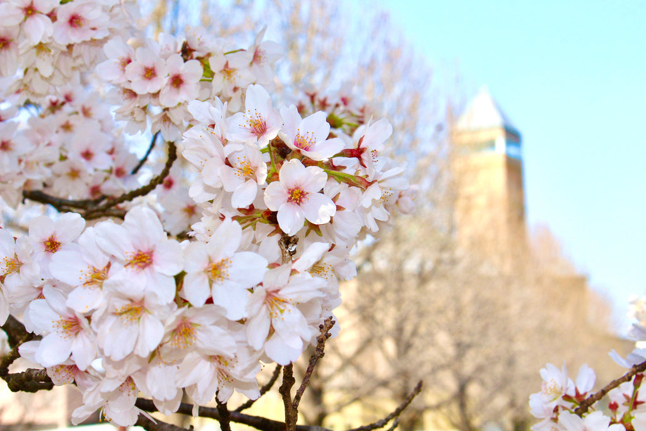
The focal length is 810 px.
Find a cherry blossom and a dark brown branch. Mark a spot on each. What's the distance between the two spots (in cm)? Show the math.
Cherry blossom: at (299, 196), depth ≈ 38.1 cm
Dark brown branch: at (106, 203), depth ≈ 58.7 cm
Difference in the image plane ≈ 14.5 cm
Depth difference = 58.7 − 38.1 = 20.6 cm
Straight-line distance = √(difference in the image plane² + depth difference²) = √(14.5² + 20.6²) = 25.2 cm
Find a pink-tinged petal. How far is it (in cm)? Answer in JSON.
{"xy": [258, 328], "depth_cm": 36.6}
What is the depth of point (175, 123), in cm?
51.3
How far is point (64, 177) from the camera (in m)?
0.642
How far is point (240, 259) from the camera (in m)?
0.364
